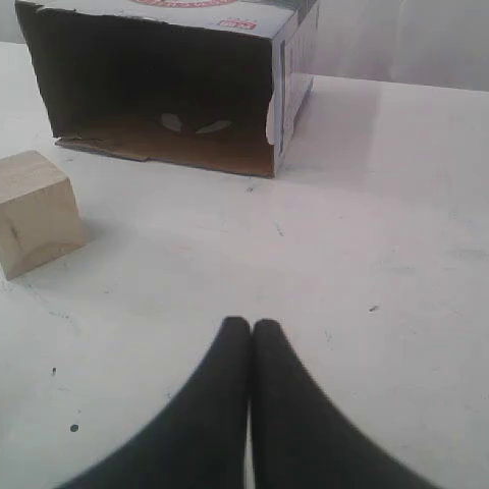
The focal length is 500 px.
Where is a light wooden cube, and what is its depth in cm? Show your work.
Location: (18, 198)
Opposite edges: (4, 159), (43, 263)
Span in the image = sqrt((43 - 4)**2 + (263 - 159)**2) = 111 px
Physical span ~ 8.2 cm
Depth = focal length * physical span / span in the image = 500 * 8.2 / 111 = 36.9 cm
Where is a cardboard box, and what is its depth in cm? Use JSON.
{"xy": [187, 82], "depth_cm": 60.5}
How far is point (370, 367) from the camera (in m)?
0.31
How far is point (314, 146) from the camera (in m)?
0.53
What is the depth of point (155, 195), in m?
0.45
